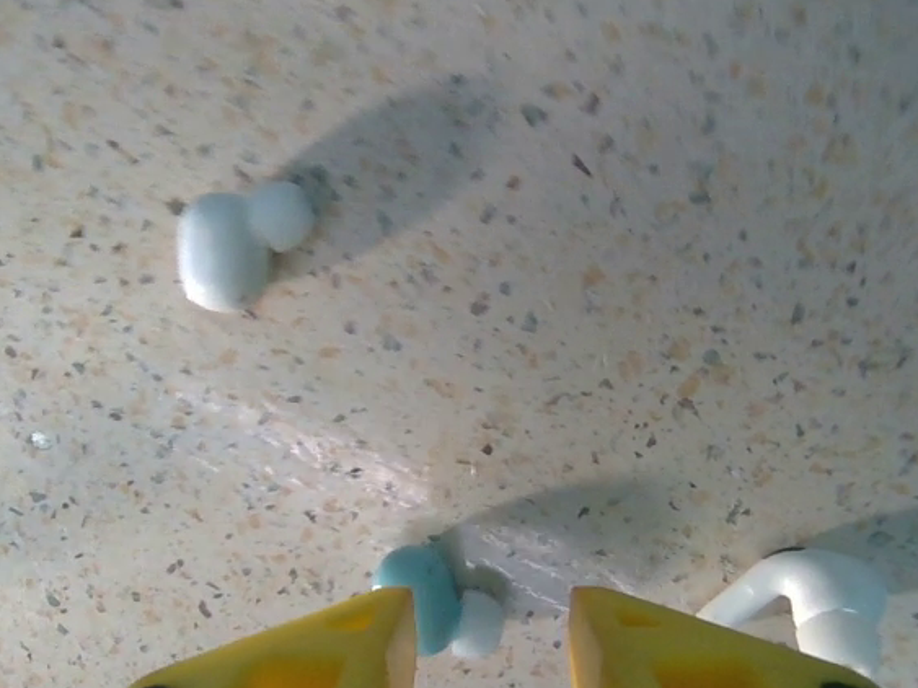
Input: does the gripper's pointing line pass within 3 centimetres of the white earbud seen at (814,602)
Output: Nope.
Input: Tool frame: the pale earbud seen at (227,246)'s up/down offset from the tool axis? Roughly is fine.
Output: 4 centimetres up.
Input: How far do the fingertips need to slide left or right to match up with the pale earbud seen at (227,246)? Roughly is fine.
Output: 5 centimetres left.
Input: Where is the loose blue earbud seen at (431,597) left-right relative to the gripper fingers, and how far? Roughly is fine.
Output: 1 centimetre left.
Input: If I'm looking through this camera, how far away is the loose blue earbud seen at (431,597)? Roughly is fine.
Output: 12 centimetres.
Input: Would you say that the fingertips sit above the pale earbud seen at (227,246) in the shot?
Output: Nope.
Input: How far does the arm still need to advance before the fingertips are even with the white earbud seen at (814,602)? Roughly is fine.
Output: 1 centimetre.
